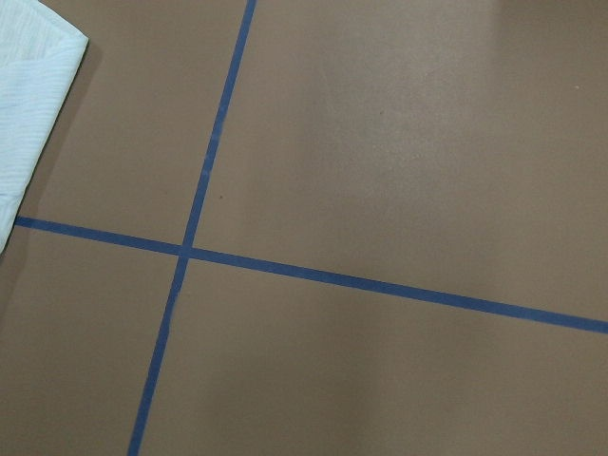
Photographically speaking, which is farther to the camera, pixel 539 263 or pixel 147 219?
pixel 147 219

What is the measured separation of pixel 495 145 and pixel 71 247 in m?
0.41

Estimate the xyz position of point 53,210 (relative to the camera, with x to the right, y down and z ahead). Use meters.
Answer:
(-0.246, -0.016, 0.429)

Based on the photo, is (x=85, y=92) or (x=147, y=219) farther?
(x=85, y=92)

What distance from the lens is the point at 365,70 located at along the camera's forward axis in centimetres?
43.4

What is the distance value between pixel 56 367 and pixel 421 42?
18.12 inches

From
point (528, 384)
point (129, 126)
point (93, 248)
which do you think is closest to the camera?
point (528, 384)

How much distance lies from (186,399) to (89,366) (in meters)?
0.09

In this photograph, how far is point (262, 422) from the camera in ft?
1.21

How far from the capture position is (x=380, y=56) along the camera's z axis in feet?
1.43

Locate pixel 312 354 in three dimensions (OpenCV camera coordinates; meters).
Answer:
(0.006, 0.110, 0.376)

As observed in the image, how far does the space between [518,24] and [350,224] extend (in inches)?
10.30

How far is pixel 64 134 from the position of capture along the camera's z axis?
0.45 meters

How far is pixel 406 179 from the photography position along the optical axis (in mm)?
405

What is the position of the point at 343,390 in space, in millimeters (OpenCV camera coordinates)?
(32, 138, 368)

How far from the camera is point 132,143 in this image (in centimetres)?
43.8

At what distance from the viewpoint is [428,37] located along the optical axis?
43.6 centimetres

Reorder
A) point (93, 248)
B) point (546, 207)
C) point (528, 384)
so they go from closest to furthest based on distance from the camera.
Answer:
point (528, 384) < point (546, 207) < point (93, 248)

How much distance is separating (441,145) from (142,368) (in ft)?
1.10

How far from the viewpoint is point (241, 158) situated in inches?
16.70

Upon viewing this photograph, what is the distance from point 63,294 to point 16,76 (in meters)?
0.25

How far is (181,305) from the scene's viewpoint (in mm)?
396

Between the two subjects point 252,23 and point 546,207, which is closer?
point 546,207
